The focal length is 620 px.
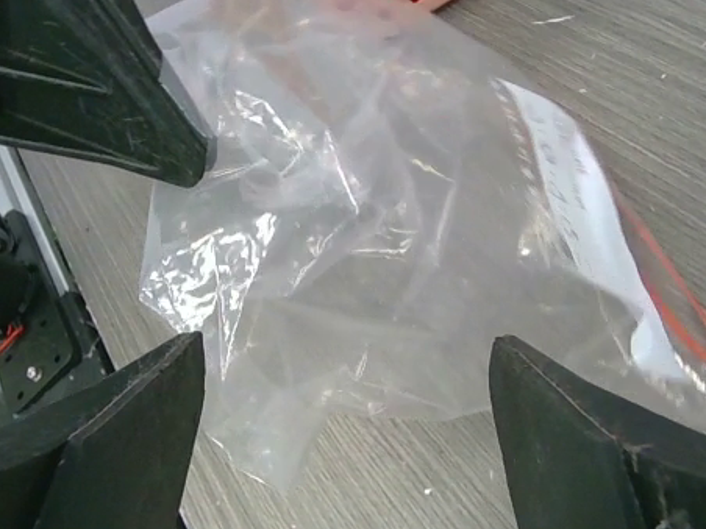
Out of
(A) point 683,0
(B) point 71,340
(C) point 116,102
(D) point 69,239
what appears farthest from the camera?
(D) point 69,239

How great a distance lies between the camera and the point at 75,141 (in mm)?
196

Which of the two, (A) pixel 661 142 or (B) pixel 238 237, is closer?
(B) pixel 238 237

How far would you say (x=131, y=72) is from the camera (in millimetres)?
180

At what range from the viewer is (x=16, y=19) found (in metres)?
0.178

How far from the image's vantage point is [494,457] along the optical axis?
0.295 meters

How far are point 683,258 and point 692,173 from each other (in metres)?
0.047

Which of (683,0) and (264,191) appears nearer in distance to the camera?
(264,191)

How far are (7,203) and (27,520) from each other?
0.595 metres

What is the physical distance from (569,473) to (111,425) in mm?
72

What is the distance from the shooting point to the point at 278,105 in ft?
0.657

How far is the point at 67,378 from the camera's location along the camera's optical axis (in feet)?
1.462

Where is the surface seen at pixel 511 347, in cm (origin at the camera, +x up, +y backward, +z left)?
(-1.8, -13.4, -3.5)

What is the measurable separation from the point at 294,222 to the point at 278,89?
44 mm

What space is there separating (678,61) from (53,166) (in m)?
0.519

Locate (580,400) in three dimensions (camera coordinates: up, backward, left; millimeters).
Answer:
(-22, -98, -37)

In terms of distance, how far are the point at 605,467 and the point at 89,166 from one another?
551 millimetres

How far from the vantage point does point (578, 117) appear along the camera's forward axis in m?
0.349

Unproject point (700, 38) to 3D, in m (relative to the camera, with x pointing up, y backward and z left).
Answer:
(0.125, -0.337, -0.192)

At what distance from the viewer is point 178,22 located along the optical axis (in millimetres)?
215

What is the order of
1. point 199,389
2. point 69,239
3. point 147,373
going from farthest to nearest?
1. point 69,239
2. point 199,389
3. point 147,373

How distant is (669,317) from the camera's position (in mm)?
286

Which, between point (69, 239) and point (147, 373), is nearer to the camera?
point (147, 373)
